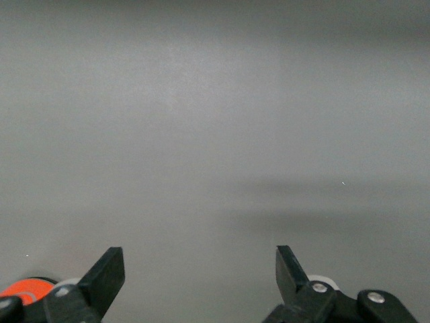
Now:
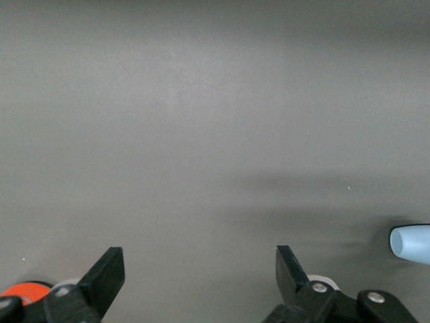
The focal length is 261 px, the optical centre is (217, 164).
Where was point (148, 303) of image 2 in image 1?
[148, 299]
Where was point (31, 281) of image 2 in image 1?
[35, 277]
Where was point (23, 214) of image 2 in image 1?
[27, 212]
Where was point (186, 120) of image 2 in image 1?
[185, 118]
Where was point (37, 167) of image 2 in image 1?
[40, 165]
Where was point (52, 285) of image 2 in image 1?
[55, 282]
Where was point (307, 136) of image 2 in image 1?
[303, 133]
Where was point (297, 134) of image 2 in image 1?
[293, 131]
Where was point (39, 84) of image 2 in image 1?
[43, 84]
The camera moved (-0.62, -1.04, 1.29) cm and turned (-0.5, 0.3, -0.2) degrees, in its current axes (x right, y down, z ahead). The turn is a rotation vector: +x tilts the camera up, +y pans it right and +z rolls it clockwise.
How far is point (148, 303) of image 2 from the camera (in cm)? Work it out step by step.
In image 1: (148, 299)
Lens distortion: small
Without the rotation = (148, 299) rotated by (0.5, -0.3, 0.2) degrees = (146, 296)
Disparity in y = 296 - 303 = -7 px, too small to triangulate
Estimated depth ≈ 58.3 cm
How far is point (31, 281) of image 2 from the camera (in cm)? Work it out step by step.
In image 1: (35, 277)
Lens distortion: small
Without the rotation = (35, 277) rotated by (0.5, -0.3, 0.2) degrees = (33, 274)
Disparity in y = 274 - 281 = -7 px, too small to triangulate
Estimated depth ≈ 59.5 cm
